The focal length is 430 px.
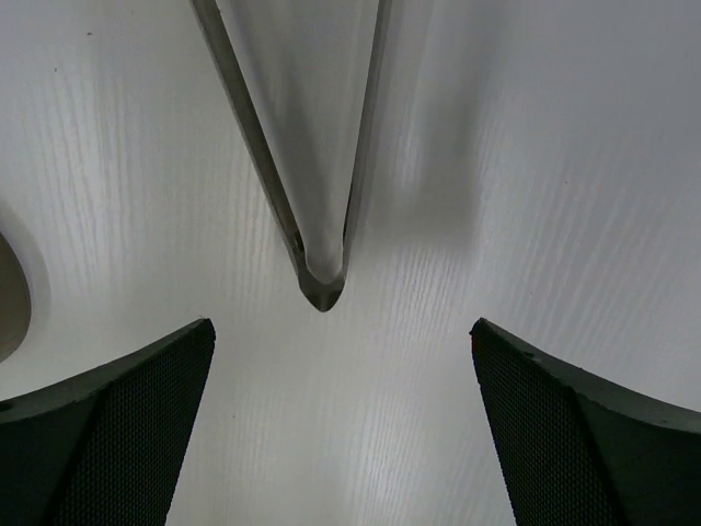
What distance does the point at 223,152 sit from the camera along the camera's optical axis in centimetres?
17.6

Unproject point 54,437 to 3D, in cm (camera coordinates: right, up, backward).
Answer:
(-4.7, -2.7, -6.8)

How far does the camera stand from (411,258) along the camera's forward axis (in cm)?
19.1

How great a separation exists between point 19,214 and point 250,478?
185mm

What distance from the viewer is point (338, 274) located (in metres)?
0.20

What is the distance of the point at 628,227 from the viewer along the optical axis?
18.0cm

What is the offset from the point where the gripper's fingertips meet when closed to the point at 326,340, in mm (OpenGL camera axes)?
(-8, -16, -62)

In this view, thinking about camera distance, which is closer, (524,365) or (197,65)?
(524,365)

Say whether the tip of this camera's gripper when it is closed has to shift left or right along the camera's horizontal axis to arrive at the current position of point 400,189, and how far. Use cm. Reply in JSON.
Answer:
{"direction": "right", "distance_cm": 2.4}

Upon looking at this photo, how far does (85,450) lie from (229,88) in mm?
136

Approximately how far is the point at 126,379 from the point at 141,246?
120 millimetres

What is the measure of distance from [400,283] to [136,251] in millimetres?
122

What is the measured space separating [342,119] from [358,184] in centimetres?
2.6

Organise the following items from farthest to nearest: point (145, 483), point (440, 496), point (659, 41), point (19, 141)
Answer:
point (440, 496), point (19, 141), point (659, 41), point (145, 483)

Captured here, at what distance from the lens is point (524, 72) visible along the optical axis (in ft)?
0.52

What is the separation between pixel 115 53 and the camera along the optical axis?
162 mm

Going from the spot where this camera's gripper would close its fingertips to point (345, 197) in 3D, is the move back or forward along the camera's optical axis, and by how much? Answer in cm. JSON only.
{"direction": "forward", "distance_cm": 3.2}

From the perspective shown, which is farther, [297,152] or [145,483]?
[297,152]

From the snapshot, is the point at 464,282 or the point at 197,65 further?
the point at 464,282

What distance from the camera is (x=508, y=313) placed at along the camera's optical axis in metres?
0.20

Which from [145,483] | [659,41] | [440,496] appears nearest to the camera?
[145,483]

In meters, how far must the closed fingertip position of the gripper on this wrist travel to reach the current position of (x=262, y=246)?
0.06

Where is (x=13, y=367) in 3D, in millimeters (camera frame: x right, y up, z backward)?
(-180, -54, -227)

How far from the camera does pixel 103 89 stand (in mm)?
168

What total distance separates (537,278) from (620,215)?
1.66 inches

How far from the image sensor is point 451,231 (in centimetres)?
18.5

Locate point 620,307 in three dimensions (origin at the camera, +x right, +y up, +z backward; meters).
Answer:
(0.124, -0.019, -0.196)
